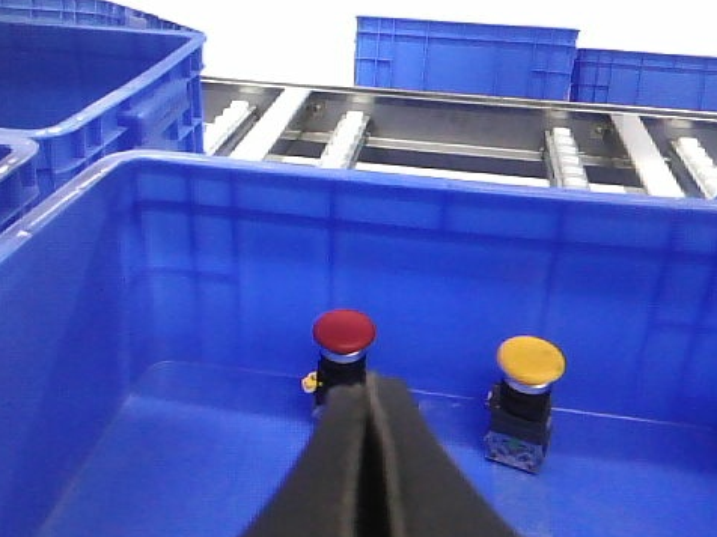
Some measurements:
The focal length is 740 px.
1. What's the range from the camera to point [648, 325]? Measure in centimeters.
~45.0 centimeters
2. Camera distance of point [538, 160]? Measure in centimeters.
~104.0 centimeters
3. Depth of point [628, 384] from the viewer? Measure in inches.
~18.6 inches
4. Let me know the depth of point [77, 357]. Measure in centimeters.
~41.9 centimeters
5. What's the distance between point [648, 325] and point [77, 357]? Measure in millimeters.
~334 millimeters
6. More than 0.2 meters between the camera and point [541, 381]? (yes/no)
yes
